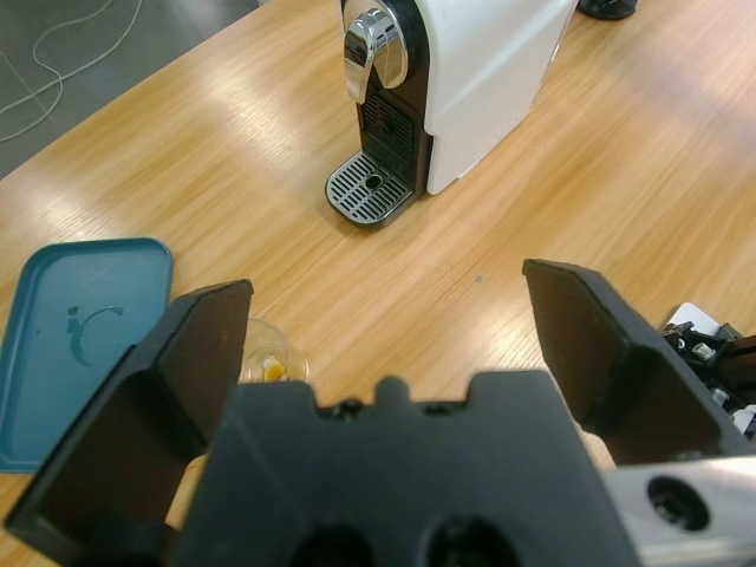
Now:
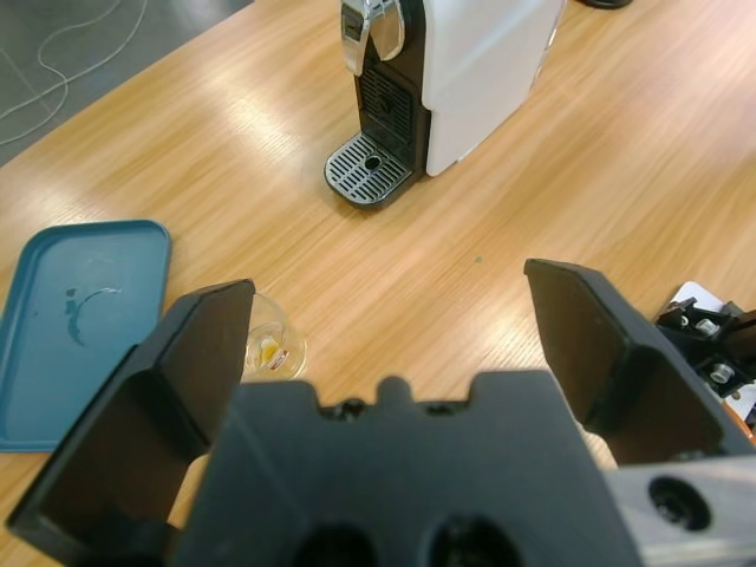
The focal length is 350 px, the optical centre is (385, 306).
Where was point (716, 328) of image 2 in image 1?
[712, 353]
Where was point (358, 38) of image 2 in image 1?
[361, 64]
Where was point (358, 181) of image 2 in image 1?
[359, 200]
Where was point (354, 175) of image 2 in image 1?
[355, 194]
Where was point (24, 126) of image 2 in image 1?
[20, 125]
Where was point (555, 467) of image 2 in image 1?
on the gripper
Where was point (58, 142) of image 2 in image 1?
[57, 155]
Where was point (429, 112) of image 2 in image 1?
[431, 137]
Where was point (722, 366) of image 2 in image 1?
[717, 391]
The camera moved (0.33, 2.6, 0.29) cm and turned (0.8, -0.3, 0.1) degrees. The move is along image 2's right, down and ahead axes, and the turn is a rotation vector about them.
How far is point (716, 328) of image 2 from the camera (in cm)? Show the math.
In image 1: (712, 353)
Lens distortion: small
Without the rotation = (712, 353) rotated by (-0.8, 0.3, -0.1) degrees = (716, 358)
Shift in y = 358 - 328 = 30 px
Pixels from centre = 358 - 306 = 52 px
Depth = (focal length * move down - pixels from centre * move ahead) / shift = (350 * 2.6 - 52 * 0.29) / 30 = (910 - 15.08) / 30 = 894.92 / 30 = 29.8 cm
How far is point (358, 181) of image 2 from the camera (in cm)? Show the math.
In image 1: (359, 200)
Lens distortion: small
Without the rotation = (359, 200) rotated by (-0.8, 0.3, -0.1) degrees = (361, 205)
Shift in y = 205 - 181 = 24 px
Pixels from centre = 205 - 306 = -101 px
Depth = (focal length * move down - pixels from centre * move ahead) / shift = (350 * 2.6 - (-101) * 0.29) / 24 = (910 - (-29.29)) / 24 = 939.29 / 24 = 39.1 cm
